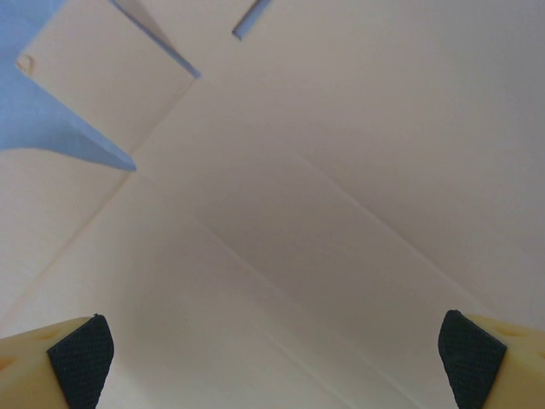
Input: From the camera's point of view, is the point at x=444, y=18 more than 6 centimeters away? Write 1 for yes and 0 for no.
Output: 1
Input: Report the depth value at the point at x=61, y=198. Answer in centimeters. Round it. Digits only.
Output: 12
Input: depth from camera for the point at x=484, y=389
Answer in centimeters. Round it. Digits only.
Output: 8
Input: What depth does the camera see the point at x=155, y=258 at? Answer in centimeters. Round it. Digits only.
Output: 12
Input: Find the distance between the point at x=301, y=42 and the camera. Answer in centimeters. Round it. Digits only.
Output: 12
